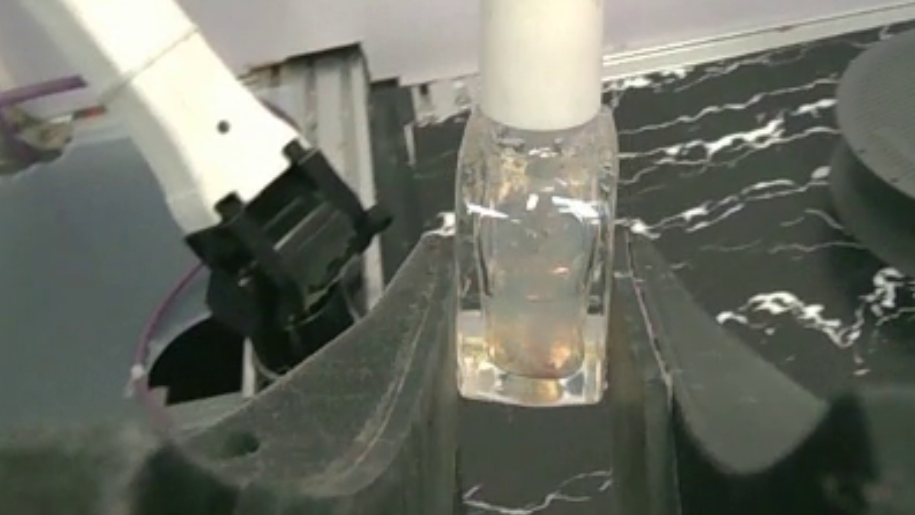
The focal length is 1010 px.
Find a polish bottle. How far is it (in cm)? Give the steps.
Position in the image: (537, 148)
Edges: (464, 131), (614, 140)
Apparent size = sqrt((614 - 464)^2 + (140 - 131)^2) = 150 px
Actual size ≈ 1.9 cm
Distance from the camera = focal length * actual size / apparent size = 1010 * 1.9 / 150 = 12.8 cm
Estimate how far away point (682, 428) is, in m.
0.074
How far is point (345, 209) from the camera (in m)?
0.538
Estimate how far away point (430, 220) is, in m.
0.703
